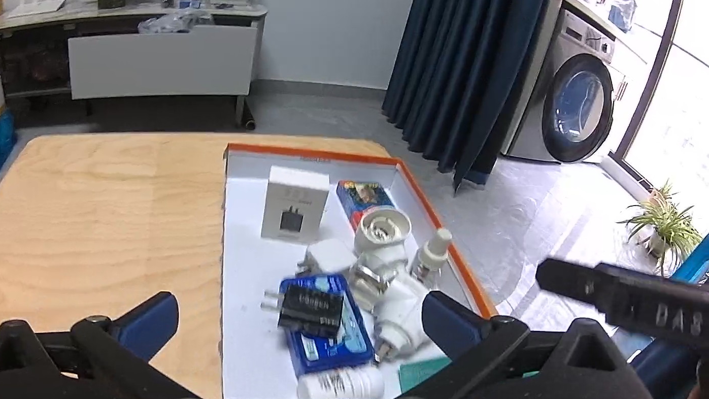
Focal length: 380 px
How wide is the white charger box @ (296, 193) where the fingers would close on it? Maybe 5 centimetres.
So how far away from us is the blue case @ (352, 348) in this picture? Maybe 23 centimetres.
